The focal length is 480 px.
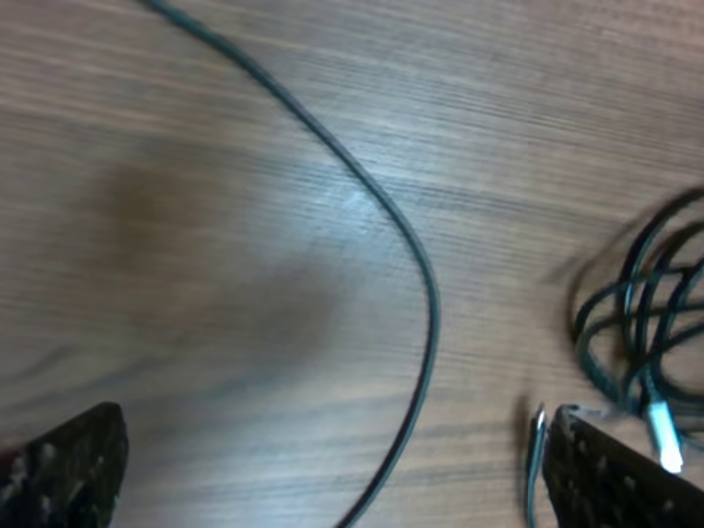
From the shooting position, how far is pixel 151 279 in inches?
7.61

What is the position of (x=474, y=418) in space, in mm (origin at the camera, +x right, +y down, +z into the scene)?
(59, 75, 231)

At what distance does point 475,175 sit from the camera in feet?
0.705

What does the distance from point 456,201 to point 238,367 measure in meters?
0.121

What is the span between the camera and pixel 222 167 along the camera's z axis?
0.194 m

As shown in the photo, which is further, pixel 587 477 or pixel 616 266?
pixel 616 266

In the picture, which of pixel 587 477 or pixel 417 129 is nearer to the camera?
pixel 587 477

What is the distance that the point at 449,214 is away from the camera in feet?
0.705

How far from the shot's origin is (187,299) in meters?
0.198

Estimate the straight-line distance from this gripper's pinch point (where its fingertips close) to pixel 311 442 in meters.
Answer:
0.131

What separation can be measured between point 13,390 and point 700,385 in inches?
13.00

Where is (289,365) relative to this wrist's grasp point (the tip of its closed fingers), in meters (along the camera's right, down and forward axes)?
(-0.025, 0.011, 0.115)

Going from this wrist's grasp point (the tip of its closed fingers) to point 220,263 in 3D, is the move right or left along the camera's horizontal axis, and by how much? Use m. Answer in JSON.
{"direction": "left", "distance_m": 0.053}

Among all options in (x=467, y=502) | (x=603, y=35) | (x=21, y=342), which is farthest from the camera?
(x=467, y=502)

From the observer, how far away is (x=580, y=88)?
0.716ft

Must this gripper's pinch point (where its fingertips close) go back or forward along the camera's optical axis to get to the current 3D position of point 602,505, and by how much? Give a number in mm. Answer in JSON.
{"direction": "back", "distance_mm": 18}

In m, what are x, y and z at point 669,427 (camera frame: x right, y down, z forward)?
(0.146, 0.075, 0.220)

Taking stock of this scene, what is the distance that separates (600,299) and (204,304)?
18.6cm

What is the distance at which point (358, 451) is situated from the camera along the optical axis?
221mm

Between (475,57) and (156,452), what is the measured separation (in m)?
0.220

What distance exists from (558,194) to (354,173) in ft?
0.320

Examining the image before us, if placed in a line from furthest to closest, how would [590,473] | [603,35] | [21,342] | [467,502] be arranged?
[467,502], [603,35], [21,342], [590,473]

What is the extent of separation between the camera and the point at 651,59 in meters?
0.222

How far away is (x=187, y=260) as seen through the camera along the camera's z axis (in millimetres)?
196

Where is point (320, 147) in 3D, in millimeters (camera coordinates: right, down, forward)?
(-13, -49, 200)

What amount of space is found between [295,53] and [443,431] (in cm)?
18.3

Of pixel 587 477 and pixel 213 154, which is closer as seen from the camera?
pixel 587 477
